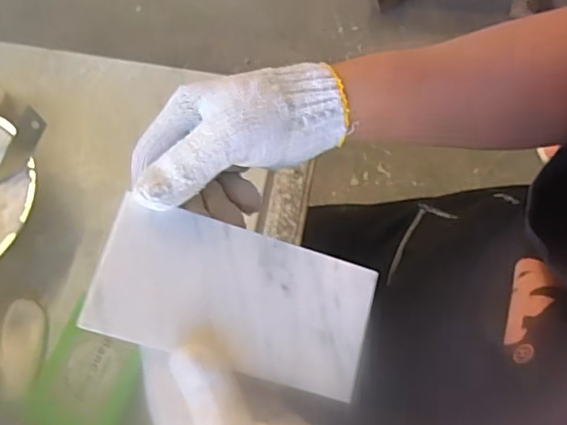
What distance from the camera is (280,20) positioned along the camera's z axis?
204.6cm

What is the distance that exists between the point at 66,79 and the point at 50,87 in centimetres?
1.5

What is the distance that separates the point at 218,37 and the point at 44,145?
1.736 metres

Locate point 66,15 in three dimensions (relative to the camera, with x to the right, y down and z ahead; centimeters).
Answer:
(-80.7, -73.2, 198.5)

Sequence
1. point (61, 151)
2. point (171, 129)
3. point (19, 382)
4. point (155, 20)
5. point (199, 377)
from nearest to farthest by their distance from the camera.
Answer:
point (199, 377), point (171, 129), point (19, 382), point (61, 151), point (155, 20)

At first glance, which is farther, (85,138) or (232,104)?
(85,138)

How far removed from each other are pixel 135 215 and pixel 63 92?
0.246m

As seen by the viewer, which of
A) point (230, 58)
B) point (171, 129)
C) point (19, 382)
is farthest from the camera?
point (230, 58)

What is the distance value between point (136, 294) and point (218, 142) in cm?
9.2

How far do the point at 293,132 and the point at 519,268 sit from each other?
145mm

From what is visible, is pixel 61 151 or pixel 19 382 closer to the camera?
pixel 19 382

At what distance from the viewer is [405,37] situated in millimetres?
2116

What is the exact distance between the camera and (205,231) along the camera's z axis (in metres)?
0.300

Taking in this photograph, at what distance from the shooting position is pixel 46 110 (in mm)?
464

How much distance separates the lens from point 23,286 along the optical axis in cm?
40.6

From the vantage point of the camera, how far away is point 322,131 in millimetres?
322

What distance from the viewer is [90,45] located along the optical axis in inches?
79.44

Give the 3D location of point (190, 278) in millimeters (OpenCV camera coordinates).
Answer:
(-51, 36, 294)

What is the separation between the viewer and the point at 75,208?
43.2 centimetres

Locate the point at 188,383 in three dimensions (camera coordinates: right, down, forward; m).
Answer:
(-0.049, 0.088, 0.277)

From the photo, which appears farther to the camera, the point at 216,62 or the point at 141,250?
the point at 216,62

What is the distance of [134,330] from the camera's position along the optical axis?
11.02 inches

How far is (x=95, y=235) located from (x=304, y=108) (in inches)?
8.29
